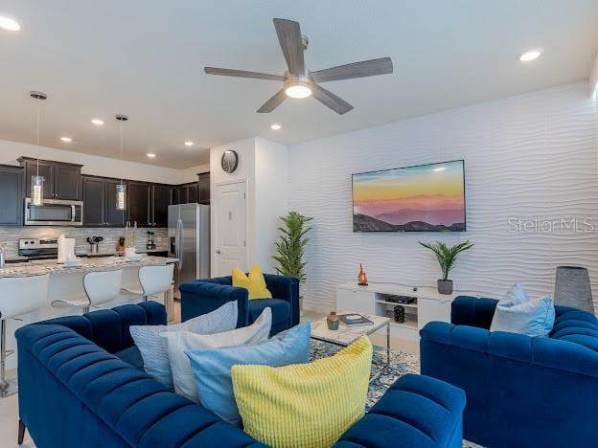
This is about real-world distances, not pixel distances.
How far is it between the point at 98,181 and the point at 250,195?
2.96 m

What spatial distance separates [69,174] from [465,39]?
5.82m

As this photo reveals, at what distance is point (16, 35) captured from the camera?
2363mm

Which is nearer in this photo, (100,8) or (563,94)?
(100,8)

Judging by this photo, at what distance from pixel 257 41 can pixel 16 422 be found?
123 inches

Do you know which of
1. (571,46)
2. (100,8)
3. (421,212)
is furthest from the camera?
(421,212)

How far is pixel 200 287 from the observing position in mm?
3256

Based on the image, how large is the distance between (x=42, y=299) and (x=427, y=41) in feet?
12.4

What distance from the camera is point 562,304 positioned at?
8.96ft

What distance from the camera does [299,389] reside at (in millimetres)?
907

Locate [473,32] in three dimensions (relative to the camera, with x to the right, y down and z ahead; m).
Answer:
(1.27, -1.40, 2.38)

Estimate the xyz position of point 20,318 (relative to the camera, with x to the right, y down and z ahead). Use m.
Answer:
(-2.58, 0.87, 3.03)

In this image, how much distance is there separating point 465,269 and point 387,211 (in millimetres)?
1176

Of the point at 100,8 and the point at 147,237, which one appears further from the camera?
the point at 147,237

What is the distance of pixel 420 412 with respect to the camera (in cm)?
94

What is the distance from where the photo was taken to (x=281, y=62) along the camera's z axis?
279 centimetres

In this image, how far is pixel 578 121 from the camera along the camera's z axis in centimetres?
319

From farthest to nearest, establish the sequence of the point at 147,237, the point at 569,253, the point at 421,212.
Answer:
the point at 147,237
the point at 421,212
the point at 569,253

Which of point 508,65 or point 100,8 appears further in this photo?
point 508,65

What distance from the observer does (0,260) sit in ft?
10.9

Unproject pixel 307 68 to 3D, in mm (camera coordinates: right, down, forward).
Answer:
(72, -1368, 2871)

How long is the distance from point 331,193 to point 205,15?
316 centimetres

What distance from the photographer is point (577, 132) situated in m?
3.20
